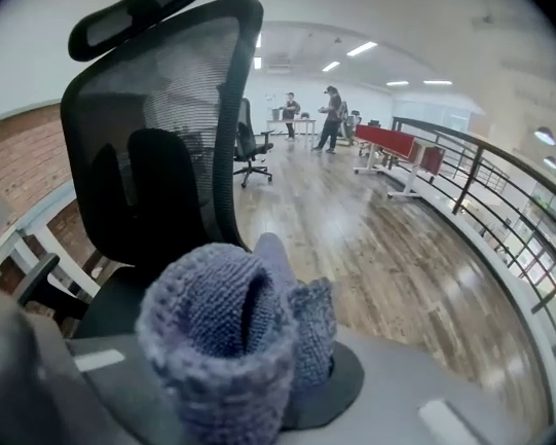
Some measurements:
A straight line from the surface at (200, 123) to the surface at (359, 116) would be 5.6 metres long.
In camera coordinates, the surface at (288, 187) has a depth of 2.0 metres.
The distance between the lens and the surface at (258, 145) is 1.8 metres.
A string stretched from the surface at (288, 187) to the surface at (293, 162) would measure 1.1 metres.
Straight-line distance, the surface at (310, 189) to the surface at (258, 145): 0.8 metres.
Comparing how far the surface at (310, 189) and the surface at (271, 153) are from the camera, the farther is the surface at (271, 153).
